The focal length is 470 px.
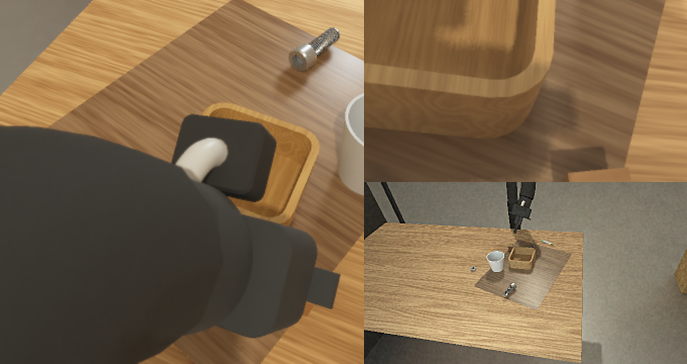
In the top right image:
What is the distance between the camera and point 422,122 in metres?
0.21

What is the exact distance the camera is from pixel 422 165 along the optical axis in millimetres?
218

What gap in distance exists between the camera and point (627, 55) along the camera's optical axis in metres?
0.26

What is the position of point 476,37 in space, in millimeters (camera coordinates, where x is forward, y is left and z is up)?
(247, 25, 28)

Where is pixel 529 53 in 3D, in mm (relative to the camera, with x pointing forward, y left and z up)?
(218, -2, 17)

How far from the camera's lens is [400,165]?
0.22m

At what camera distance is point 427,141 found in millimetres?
223

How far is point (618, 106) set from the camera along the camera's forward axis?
0.25 m

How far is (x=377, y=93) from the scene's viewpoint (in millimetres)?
189

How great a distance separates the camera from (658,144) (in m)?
0.24

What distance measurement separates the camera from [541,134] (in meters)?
0.23
